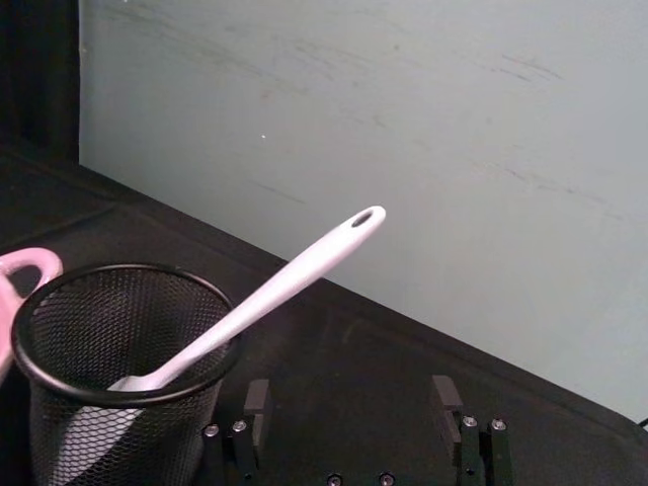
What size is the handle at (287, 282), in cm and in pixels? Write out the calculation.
True span ≈ 13.0 cm
Opposite edges: (156, 383), (383, 209)
Apparent span = √((383 − 156)² + (383 − 209)²) = 286 px
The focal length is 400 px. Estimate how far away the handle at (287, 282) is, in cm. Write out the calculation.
Distance from the camera = focal length × true span ÷ apparent span = 400 × 13.0 ÷ 286 = 18.2 cm
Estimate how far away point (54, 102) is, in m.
0.79
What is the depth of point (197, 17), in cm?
70.0
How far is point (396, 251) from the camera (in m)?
0.74
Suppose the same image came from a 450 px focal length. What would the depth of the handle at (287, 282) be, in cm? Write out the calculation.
Distance from the camera = focal length × true span ÷ apparent span = 450 × 13.0 ÷ 286 = 20.5 cm
